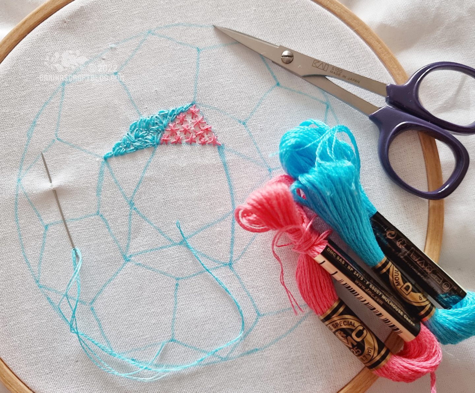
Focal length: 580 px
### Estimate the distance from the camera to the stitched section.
0.226 metres

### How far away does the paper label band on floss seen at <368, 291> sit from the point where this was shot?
0.206 metres

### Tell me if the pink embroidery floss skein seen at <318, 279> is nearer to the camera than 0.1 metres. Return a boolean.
false

